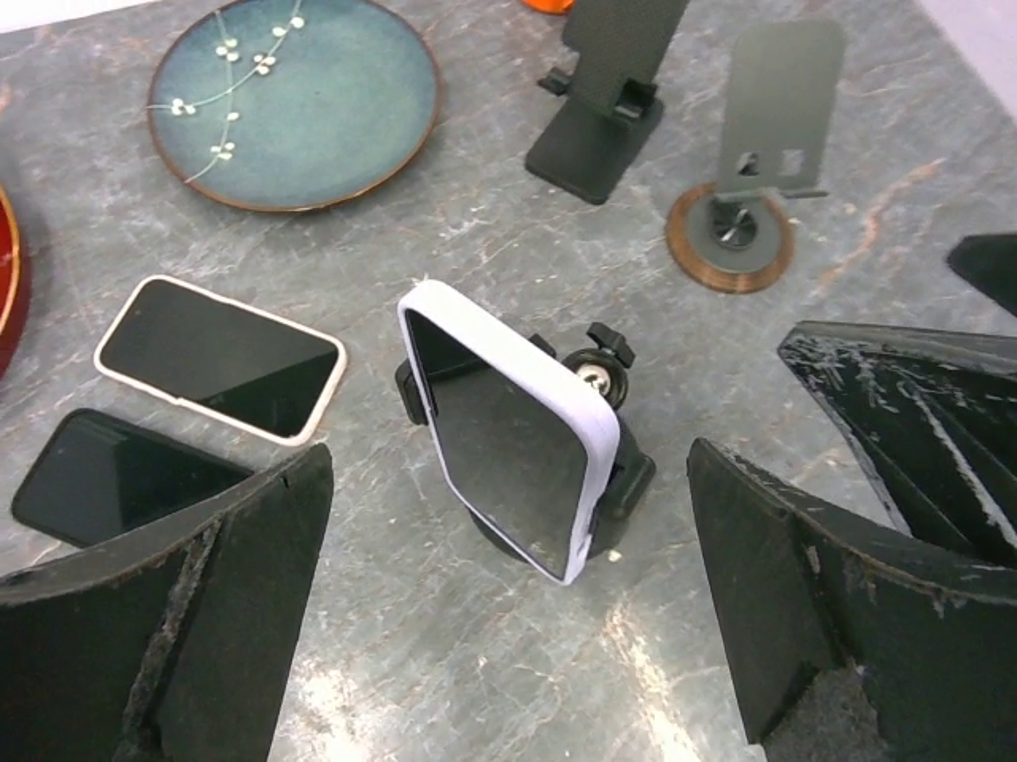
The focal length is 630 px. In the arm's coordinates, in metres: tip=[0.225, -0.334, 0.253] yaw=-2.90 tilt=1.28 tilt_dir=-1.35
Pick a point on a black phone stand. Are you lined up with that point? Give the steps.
Black phone stand: pixel (601, 365)
Going straight down, the gripper lands at: (489, 571)
Gap right in the picture: about 0.037 m
Gap up in the picture: about 0.055 m
Picture right, in the arm's axes = (cos(yaw), sin(yaw)) = (cos(-2.90), sin(-2.90)) = (-0.971, -0.239)
Picture up, in the arm's axes = (-sin(yaw), cos(yaw)) = (0.239, -0.971)
Move = gap right * picture right + gap up * picture up = 0.037 * (-0.971, -0.239) + 0.055 * (0.239, -0.971) = (-0.023, -0.062) m
New position = tip + move = (0.225, -0.334) + (-0.023, -0.062) = (0.202, -0.396) m
Length of the move = sqrt((-0.023)^2 + (-0.062)^2) = 0.066 m
Lined up (within 0.02 m)? 0.066 >= 0.02, so no
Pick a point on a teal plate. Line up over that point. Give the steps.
Teal plate: pixel (291, 103)
Going straight down, the gripper lands at: (489, 571)
Gap right in the picture: about -0.157 m
Gap up in the picture: about 0.340 m
Picture right, in the arm's axes = (cos(yaw), sin(yaw)) = (cos(-2.90), sin(-2.90)) = (-0.971, -0.239)
Picture up, in the arm's axes = (-sin(yaw), cos(yaw)) = (0.239, -0.971)
Move = gap right * picture right + gap up * picture up = -0.157 * (-0.971, -0.239) + 0.340 * (0.239, -0.971) = (0.234, -0.293) m
New position = tip + move = (0.225, -0.334) + (0.234, -0.293) = (0.459, -0.627) m
Length of the move = sqrt(0.234^2 + (-0.293)^2) = 0.375 m
Lined up before moving (within 0.02 m)? 0.375 >= 0.02, so no
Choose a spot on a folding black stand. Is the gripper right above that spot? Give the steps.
Folding black stand: pixel (591, 146)
Going straight down, the gripper lands at: (489, 571)
Gap right in the picture: about 0.072 m
Gap up in the picture: about 0.310 m
Picture right, in the arm's axes = (cos(yaw), sin(yaw)) = (cos(-2.90), sin(-2.90)) = (-0.971, -0.239)
Picture up, in the arm's axes = (-sin(yaw), cos(yaw)) = (0.239, -0.971)
Move = gap right * picture right + gap up * picture up = 0.072 * (-0.971, -0.239) + 0.310 * (0.239, -0.971) = (0.004, -0.318) m
New position = tip + move = (0.225, -0.334) + (0.004, -0.318) = (0.229, -0.652) m
Length of the move = sqrt(0.004^2 + (-0.318)^2) = 0.318 m
Lined up (within 0.02 m)? 0.318 >= 0.02, so no
